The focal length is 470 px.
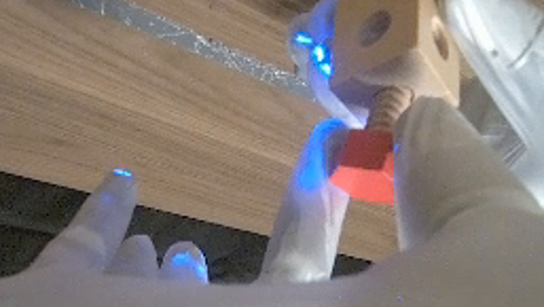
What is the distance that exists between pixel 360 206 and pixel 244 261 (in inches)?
6.65

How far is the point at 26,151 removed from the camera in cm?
43.7

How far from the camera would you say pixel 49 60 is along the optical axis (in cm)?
34.1

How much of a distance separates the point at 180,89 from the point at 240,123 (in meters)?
0.064

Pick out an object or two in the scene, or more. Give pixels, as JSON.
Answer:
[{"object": "block", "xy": [394, 9]}]

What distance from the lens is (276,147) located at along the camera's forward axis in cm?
44.9

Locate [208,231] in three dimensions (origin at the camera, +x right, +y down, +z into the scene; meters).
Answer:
(-0.084, 0.096, 0.598)

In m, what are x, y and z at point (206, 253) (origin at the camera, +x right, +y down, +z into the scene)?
(-0.086, 0.120, 0.587)

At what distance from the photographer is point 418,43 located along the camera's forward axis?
15.2 centimetres

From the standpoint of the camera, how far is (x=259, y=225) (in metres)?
0.603

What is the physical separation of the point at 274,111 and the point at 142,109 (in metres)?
0.108

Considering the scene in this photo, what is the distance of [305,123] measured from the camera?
420mm

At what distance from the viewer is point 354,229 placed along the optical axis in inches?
24.68

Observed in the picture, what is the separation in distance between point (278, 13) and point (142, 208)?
1.028ft

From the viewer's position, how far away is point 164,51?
0.341m
